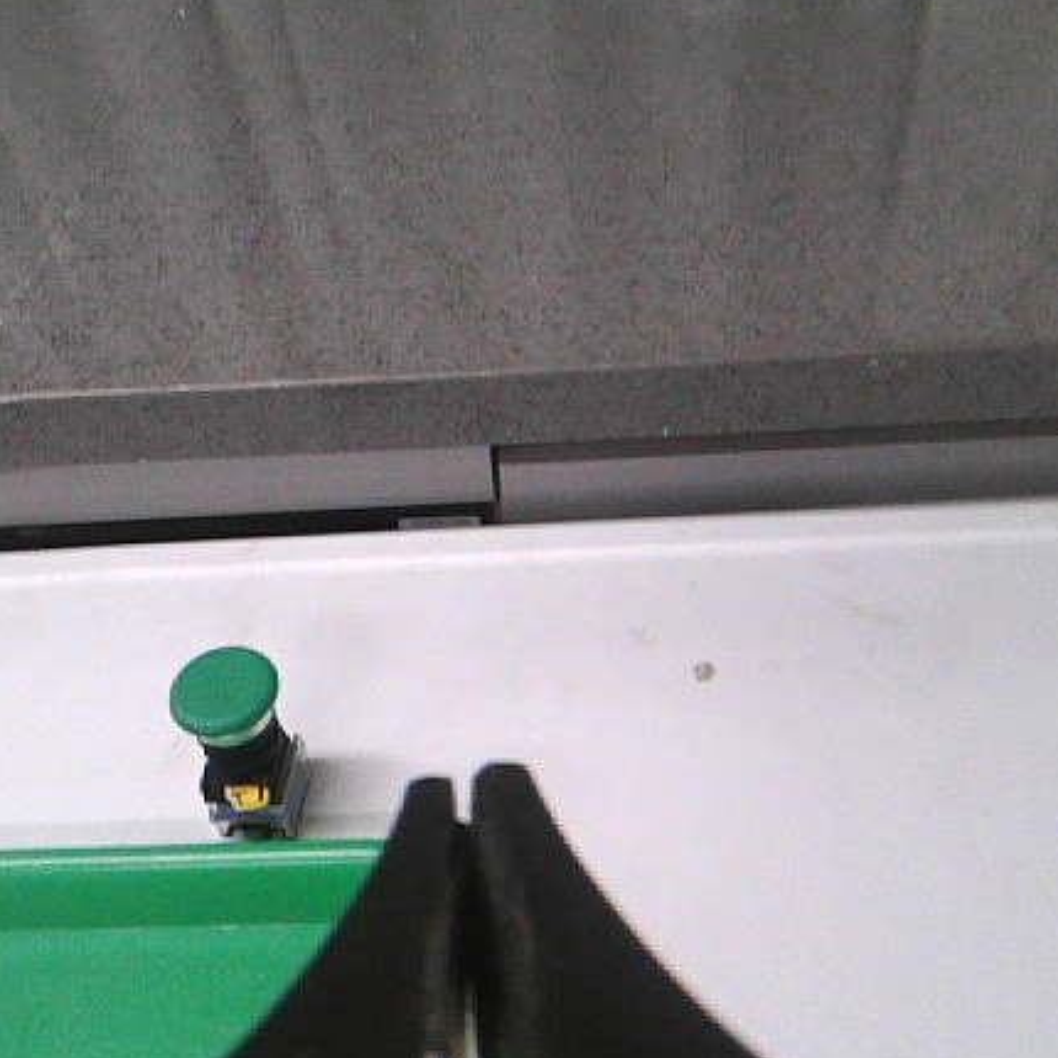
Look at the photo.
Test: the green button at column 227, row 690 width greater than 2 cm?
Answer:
Yes.
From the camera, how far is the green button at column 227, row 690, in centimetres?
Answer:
41.5
